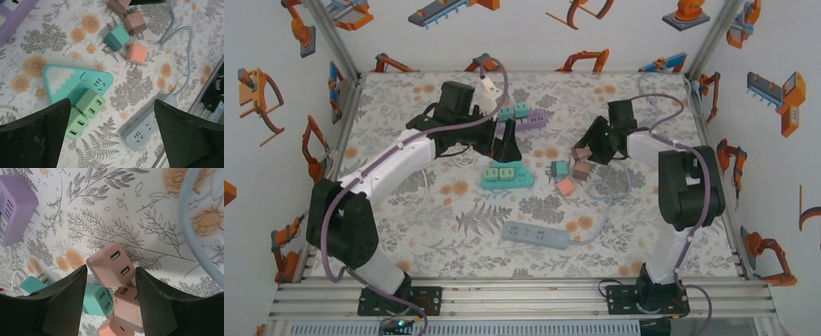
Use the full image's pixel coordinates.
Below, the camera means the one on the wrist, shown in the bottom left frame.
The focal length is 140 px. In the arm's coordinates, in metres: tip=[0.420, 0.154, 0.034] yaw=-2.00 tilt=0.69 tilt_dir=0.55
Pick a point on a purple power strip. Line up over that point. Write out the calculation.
Purple power strip: at (14, 210)
Going straight down, the gripper lands at: (110, 269)
Offset right in the picture: about -0.151 m
Offset up in the picture: about 0.049 m
Picture right, in the arm's axes = (cos(yaw), sin(yaw)) = (cos(-2.00), sin(-2.00)) = (-0.416, -0.909)
Picture up, in the arm's axes = (-sin(yaw), cos(yaw)) = (0.909, -0.416)
Move = offset right * picture right + offset up * picture up = -0.151 * (-0.416, -0.909) + 0.049 * (0.909, -0.416) = (0.107, 0.117) m
Goal = tip + move = (0.420, 0.154) + (0.107, 0.117) = (0.527, 0.271) m
Distance to move = sqrt(0.107^2 + 0.117^2) = 0.159 m
Already lined up (within 0.02 m)? 0.159 >= 0.02, so no
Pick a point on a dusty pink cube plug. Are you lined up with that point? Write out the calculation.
Dusty pink cube plug: at (110, 260)
Going straight down, the gripper lands at: (110, 269)
Offset right in the picture: about 0.007 m
Offset up in the picture: about 0.019 m
Picture right, in the arm's axes = (cos(yaw), sin(yaw)) = (cos(-2.00), sin(-2.00)) = (-0.416, -0.909)
Picture up, in the arm's axes = (-sin(yaw), cos(yaw)) = (0.909, -0.416)
Move = offset right * picture right + offset up * picture up = 0.007 * (-0.416, -0.909) + 0.019 * (0.909, -0.416) = (0.014, -0.014) m
Goal = tip + move = (0.420, 0.154) + (0.014, -0.014) = (0.434, 0.140) m
Distance to move = sqrt(0.014^2 + (-0.014)^2) = 0.01980 m
Lined up (within 0.02 m)? 0.01980 < 0.02, so yes
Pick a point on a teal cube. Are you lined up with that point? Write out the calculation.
Teal cube: at (97, 302)
Going straight down, the gripper lands at: (110, 269)
Offset right in the picture: about -0.020 m
Offset up in the picture: about -0.062 m
Picture right, in the arm's axes = (cos(yaw), sin(yaw)) = (cos(-2.00), sin(-2.00)) = (-0.416, -0.909)
Picture up, in the arm's axes = (-sin(yaw), cos(yaw)) = (0.909, -0.416)
Move = offset right * picture right + offset up * picture up = -0.020 * (-0.416, -0.909) + (-0.062) * (0.909, -0.416) = (-0.048, 0.044) m
Goal = tip + move = (0.420, 0.154) + (-0.048, 0.044) = (0.372, 0.198) m
Distance to move = sqrt((-0.048)^2 + 0.044^2) = 0.065 m
Lined up (within 0.02 m)? 0.065 >= 0.02, so no
